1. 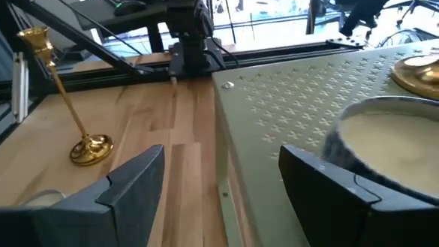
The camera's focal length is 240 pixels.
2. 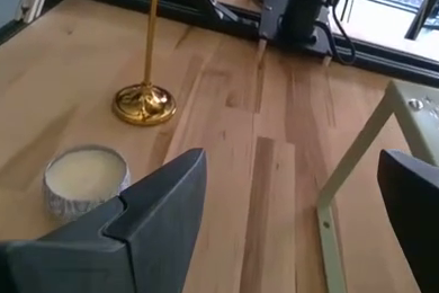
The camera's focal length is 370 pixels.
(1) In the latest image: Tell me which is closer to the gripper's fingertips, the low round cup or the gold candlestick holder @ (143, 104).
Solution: low round cup
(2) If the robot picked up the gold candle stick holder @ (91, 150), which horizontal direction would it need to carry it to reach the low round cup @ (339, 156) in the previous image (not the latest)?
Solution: right
